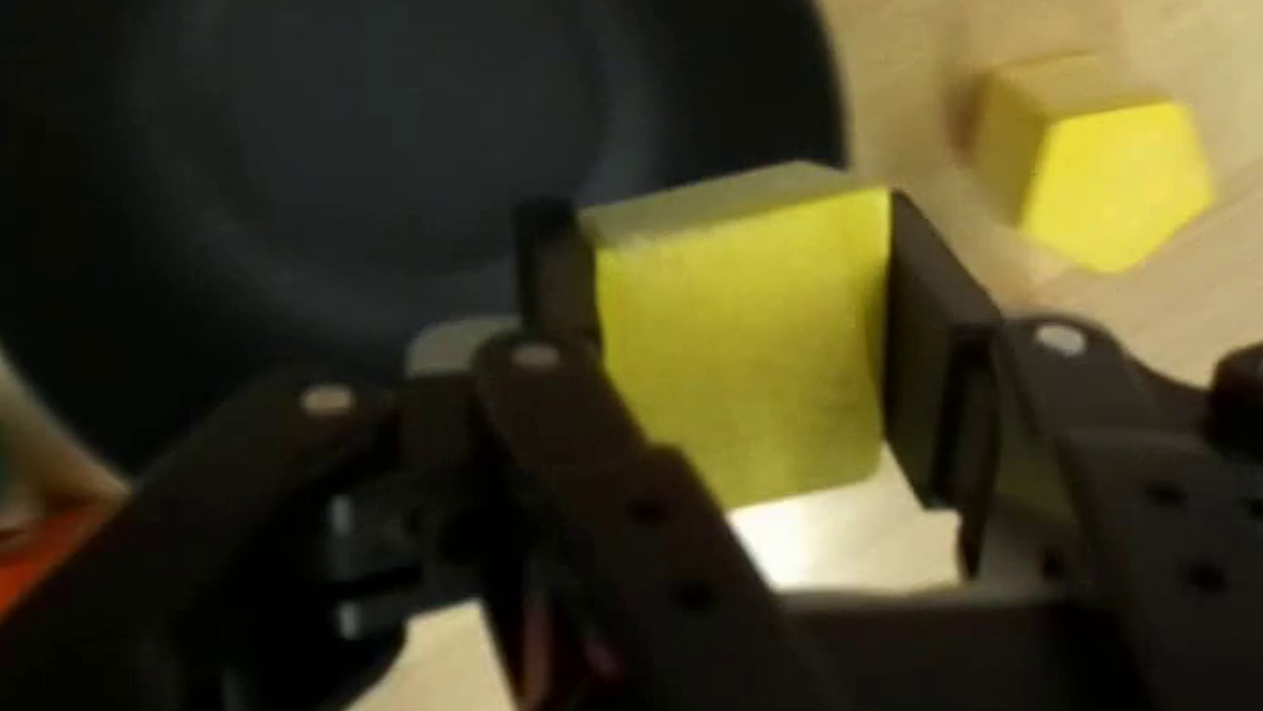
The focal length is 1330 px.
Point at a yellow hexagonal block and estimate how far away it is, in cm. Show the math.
Location: (1088, 151)
Endpoints: (981, 97), (1188, 219)
Apparent size = √((1188 - 981)² + (219 - 97)²) = 240 px
Real size ≈ 5.3 cm
Depth = focal length · real size / apparent size = 1330 · 5.3 / 240 = 29.4 cm
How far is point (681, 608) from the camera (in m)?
0.083
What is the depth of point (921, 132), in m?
0.322
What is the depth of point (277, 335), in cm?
31.9
